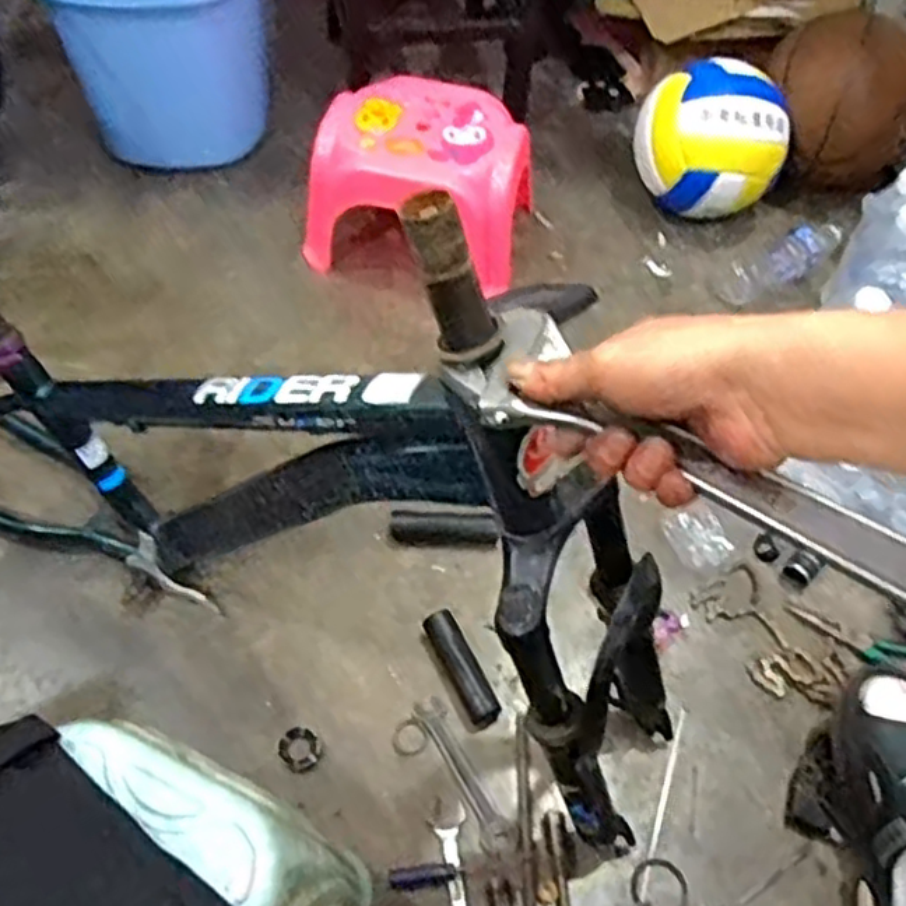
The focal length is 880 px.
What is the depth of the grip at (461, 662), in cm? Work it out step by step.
Edge pixels: (430, 614), (491, 725)
True size ~ 12.6 cm
Size in pixels = sqrt((491 - 430)**2 + (725 - 614)**2) = 127 px
Depth = focal length * true size / size in pixels = 880 * 12.6 / 127 = 87.3 cm
